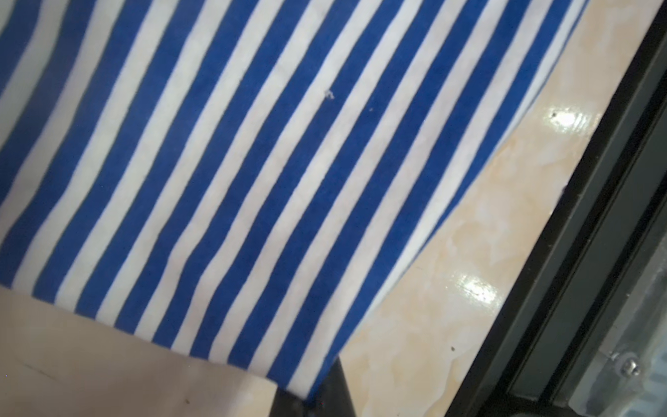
distance from pixel (579, 160) to pixel (330, 214) (cm): 10.6
camera-to-pixel (309, 178) distance (cm): 9.8
Euclidean pixel (271, 76)–pixel (309, 178) (cm): 2.9
pixel (174, 331) distance from lens (cm): 10.4
pixel (13, 354) depth from viewpoint (cm): 9.3
estimated depth of pixel (271, 76) (cm): 8.6
